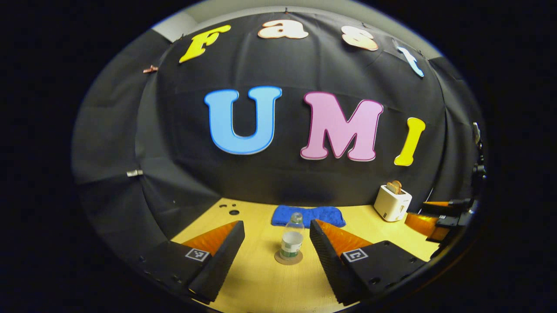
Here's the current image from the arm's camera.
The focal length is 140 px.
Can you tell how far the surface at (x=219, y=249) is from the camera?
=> Its depth is about 7.8 cm.
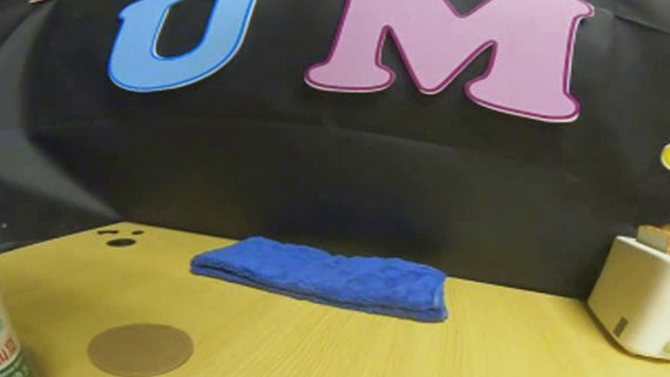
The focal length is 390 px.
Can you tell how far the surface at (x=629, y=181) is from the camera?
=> Its depth is about 44.9 cm.
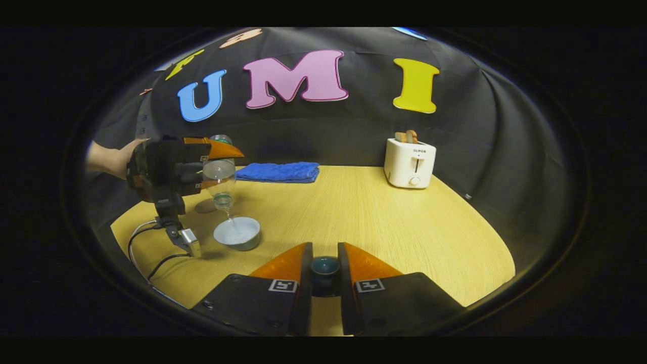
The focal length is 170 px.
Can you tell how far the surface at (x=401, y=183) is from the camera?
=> Its depth is about 44.5 cm.
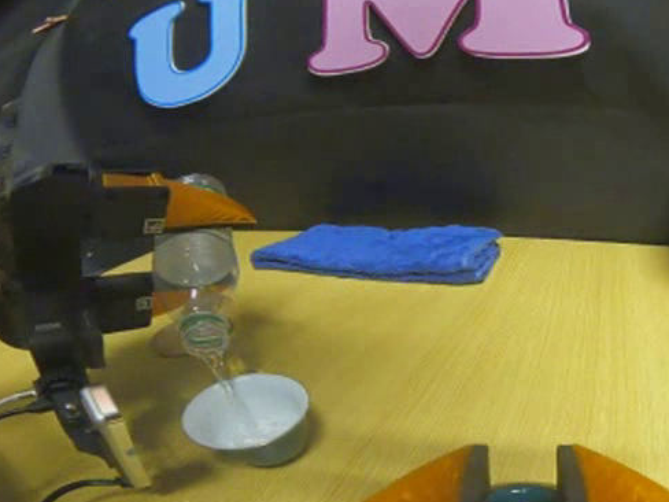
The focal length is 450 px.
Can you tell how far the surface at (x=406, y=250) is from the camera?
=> Its depth is about 56.8 cm.
